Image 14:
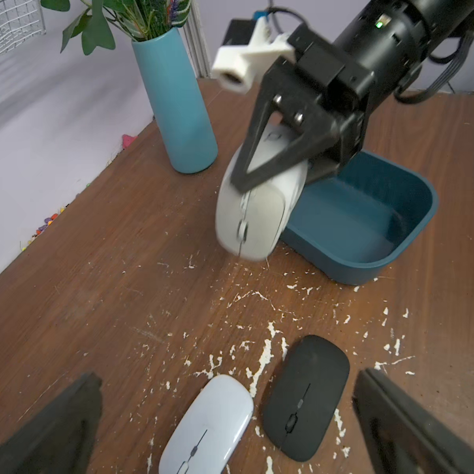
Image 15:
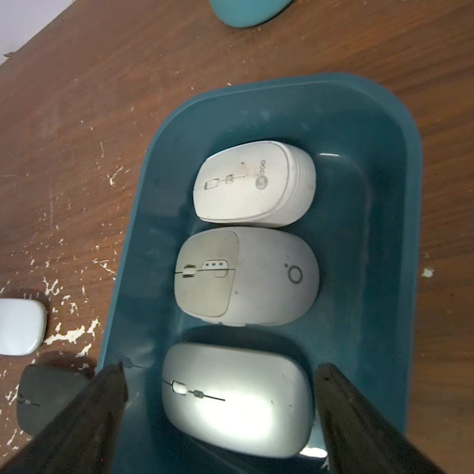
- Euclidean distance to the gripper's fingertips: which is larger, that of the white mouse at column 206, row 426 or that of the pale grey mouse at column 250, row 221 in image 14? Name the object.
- the white mouse
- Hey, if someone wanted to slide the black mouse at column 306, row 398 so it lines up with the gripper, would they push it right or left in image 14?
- left
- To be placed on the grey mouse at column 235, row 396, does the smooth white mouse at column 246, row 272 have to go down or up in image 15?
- down
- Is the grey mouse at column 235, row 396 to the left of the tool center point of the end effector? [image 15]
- no
